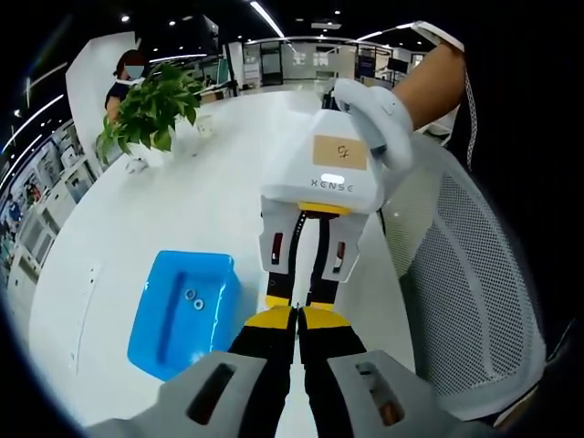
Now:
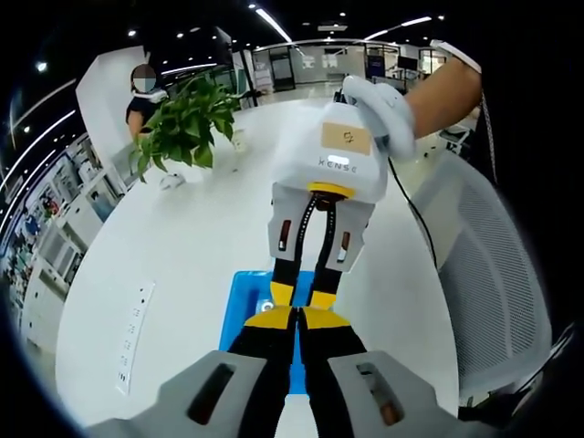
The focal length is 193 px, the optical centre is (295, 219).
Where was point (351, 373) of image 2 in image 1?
on the gripper
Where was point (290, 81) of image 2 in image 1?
[278, 76]
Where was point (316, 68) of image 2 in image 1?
[306, 65]
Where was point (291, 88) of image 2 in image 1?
[278, 84]
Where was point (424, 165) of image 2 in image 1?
hidden
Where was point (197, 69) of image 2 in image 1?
[187, 59]
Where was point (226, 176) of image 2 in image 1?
[187, 161]
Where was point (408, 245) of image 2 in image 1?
[362, 237]
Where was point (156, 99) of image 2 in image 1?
[137, 85]
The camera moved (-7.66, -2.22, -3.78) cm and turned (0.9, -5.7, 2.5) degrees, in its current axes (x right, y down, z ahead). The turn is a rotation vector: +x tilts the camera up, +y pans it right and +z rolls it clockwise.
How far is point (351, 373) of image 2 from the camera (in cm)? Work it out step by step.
In image 1: it moves with the camera, so can't triangulate
Depth ≈ 4.4 cm
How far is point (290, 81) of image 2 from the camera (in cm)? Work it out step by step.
In image 1: (278, 76)
Lens distortion: too large to triangulate
Depth ≈ 466.8 cm
